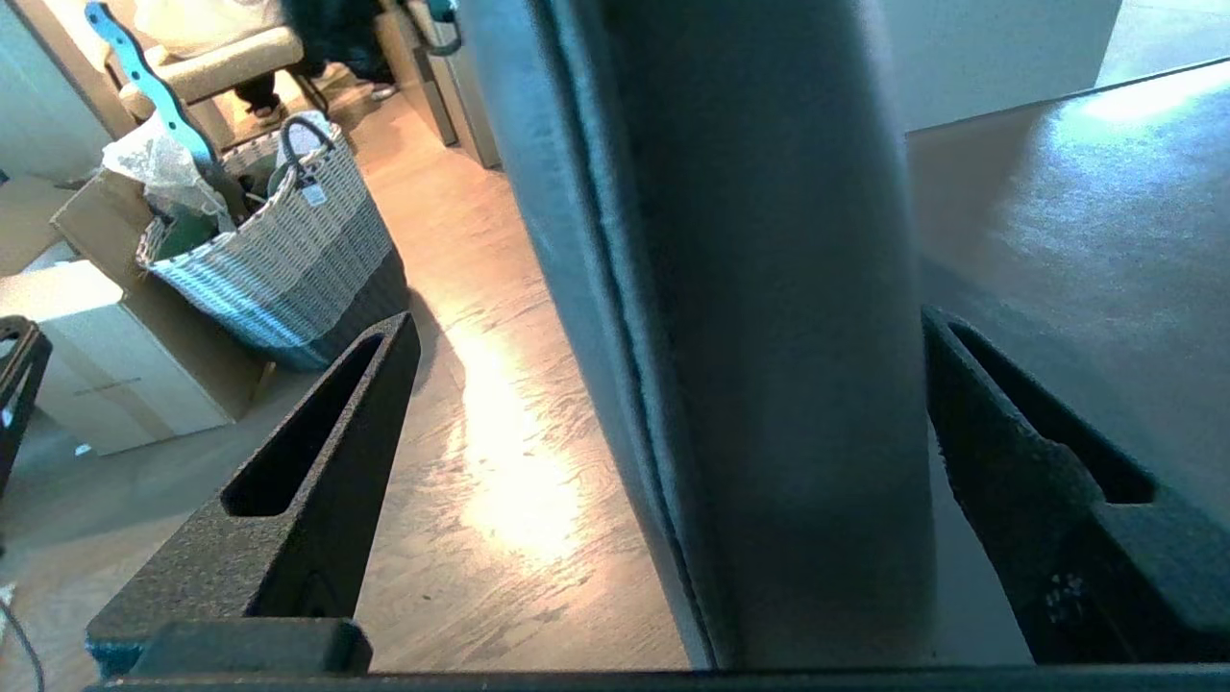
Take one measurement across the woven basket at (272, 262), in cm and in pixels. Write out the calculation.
Real span ≈ 37.6 cm
Endpoints: (203, 312), (369, 193)
Span in the image = √((369 - 203)² + (312 - 193)²) = 204 px
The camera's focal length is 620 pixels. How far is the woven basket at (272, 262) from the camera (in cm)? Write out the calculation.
Distance = focal length × real span / span in the image = 620 × 37.6 / 204 = 114.3 cm
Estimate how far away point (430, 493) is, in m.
0.99
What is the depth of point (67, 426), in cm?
113.0
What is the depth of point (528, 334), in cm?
123.7
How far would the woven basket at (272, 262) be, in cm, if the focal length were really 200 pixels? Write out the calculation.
Distance = focal length × real span / span in the image = 200 × 37.6 / 204 = 36.9 cm
